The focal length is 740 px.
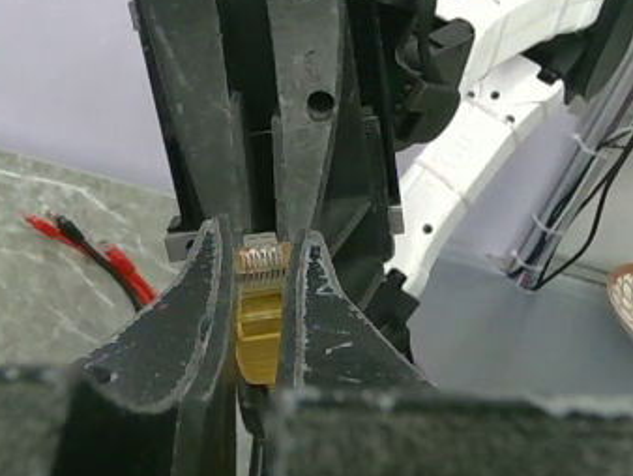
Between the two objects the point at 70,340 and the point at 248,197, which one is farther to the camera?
the point at 70,340

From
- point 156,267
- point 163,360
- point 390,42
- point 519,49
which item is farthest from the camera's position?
point 156,267

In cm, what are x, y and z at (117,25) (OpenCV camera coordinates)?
(-21.1, -22.5, 75.3)

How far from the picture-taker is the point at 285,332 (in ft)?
0.309

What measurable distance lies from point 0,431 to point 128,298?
25.73 inches

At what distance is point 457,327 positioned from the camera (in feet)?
2.570

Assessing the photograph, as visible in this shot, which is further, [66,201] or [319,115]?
[66,201]

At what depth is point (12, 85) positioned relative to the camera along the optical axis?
2.599 ft

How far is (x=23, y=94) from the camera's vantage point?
0.798 metres

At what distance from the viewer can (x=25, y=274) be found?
25.59 inches

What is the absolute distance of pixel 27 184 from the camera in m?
0.748

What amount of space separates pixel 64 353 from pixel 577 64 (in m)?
0.454

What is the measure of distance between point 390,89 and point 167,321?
0.250 metres

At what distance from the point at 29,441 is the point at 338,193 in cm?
18.5

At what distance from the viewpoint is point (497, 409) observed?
3.4 cm

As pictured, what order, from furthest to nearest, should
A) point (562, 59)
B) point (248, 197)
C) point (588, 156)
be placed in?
point (588, 156)
point (562, 59)
point (248, 197)

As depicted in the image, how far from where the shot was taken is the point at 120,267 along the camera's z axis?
68.4 centimetres

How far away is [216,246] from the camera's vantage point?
0.131m

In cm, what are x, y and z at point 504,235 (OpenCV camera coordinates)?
(22.8, -0.5, 90.0)

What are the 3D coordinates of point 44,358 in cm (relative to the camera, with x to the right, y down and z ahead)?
(-21.5, 9.4, 58.6)

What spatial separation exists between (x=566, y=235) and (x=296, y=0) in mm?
749

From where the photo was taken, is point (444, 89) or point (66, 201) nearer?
point (444, 89)

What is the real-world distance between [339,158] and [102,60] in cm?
63.4
